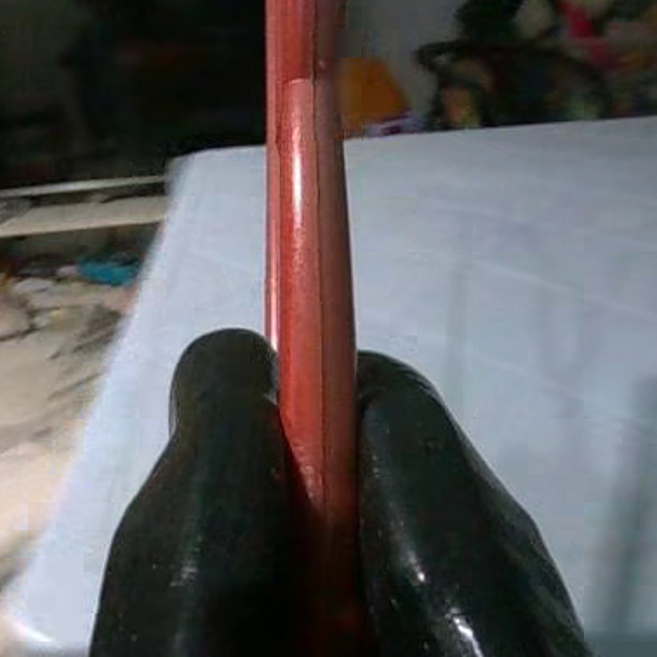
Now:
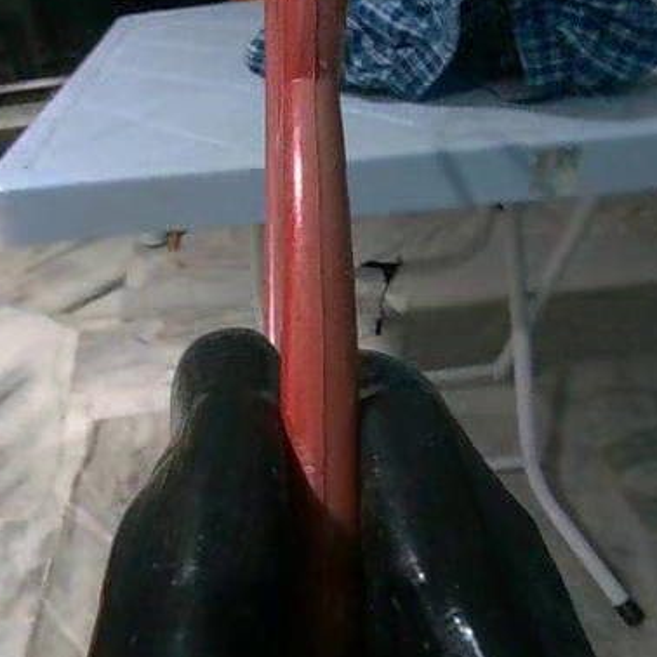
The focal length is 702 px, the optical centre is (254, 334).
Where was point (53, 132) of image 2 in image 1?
[122, 422]
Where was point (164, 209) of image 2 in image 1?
out of view
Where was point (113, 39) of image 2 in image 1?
[188, 193]
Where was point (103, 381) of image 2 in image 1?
hidden
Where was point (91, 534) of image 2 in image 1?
out of view
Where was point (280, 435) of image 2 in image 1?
on the gripper
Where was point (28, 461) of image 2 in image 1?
out of view
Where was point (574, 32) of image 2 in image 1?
out of view
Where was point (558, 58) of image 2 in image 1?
out of view
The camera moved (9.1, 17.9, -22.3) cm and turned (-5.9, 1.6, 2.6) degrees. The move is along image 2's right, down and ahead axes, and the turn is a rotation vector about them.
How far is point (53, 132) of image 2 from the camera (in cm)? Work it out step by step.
Match in image 1: (122, 422)
Lens distortion: small
With the camera's turn undone = (122, 422) rotated by (5.9, -1.6, -2.6) degrees = (105, 356)
Disparity in y = 356 - 132 = 224 px
Pixels from centre = 356 - 334 = 22 px
Depth = (focal length × move down - pixels from centre × move ahead) / disparity = (702 × 17.9 - 22 × (-22.3)) / 224 = (12565.8 - (-490.6)) / 224 = 13056.4 / 224 = 58.3 cm
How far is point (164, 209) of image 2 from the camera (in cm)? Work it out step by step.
Match in image 1: out of view, so can't triangulate
Depth ≈ 48.0 cm
